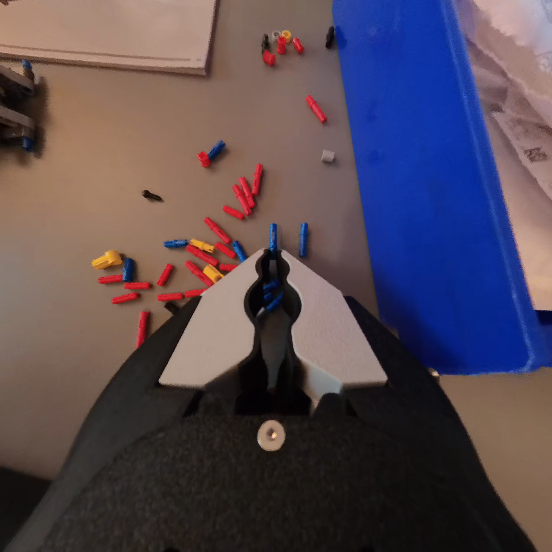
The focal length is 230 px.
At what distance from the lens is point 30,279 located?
0.154 metres

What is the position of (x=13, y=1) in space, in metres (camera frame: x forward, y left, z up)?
(0.186, 0.210, 0.221)

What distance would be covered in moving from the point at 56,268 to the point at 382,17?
234mm

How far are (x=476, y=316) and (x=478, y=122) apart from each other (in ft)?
0.181

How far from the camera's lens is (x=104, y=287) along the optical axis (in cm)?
15.4

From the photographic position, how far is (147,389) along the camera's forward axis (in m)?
0.062

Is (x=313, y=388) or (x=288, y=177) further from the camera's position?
(x=288, y=177)

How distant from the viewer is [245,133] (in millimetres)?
176

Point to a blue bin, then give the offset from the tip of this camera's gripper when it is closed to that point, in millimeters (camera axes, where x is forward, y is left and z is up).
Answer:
(433, 179), offset (-68, -58, 20)

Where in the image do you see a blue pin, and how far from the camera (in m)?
(272,236), 0.156 m

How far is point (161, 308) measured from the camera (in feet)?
0.502

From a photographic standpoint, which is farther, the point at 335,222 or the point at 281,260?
the point at 335,222

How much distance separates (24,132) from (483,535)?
28.3 centimetres

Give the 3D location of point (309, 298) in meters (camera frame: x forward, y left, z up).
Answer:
(0.095, -0.014, -0.009)

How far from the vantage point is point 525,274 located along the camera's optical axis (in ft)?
0.399

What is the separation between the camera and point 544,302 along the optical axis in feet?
0.374

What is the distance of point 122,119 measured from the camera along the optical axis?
0.175m

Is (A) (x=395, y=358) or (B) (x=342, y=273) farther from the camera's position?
(B) (x=342, y=273)
